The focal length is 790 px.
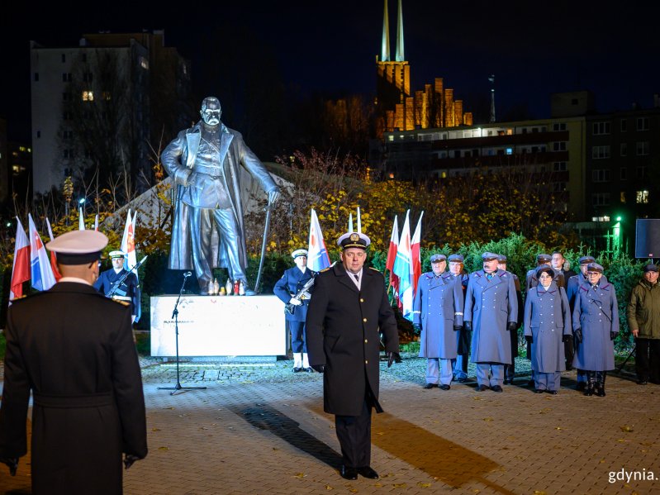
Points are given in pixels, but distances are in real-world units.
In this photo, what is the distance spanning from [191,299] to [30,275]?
3974 millimetres

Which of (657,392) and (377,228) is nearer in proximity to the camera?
(657,392)

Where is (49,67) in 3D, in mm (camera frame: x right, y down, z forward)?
(-26916, -17259, 75350)

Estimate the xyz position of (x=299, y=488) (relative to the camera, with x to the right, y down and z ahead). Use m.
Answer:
(-0.26, 2.07, 6.79)

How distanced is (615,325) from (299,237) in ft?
45.6

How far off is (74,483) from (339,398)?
3256mm

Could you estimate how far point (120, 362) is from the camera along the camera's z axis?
14.3ft

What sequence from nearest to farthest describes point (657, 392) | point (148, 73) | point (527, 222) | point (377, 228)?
point (657, 392) → point (377, 228) → point (527, 222) → point (148, 73)

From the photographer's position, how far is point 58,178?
2678 inches

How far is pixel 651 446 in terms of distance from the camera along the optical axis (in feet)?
27.1

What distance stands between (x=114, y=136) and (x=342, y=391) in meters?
48.9

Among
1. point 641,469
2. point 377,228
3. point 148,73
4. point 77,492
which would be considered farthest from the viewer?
point 148,73

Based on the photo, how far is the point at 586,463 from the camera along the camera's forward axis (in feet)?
24.9

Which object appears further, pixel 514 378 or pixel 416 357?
pixel 416 357

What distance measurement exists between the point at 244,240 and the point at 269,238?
34.4 feet

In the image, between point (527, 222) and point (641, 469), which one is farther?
point (527, 222)

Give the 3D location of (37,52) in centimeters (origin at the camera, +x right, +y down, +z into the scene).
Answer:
(-2835, -1890, 7620)

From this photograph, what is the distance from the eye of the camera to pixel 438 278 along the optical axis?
12379 millimetres

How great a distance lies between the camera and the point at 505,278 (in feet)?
39.3

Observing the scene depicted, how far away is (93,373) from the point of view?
436 cm

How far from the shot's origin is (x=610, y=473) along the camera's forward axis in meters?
7.23

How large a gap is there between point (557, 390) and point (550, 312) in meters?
1.13

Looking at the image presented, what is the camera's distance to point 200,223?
49.1ft
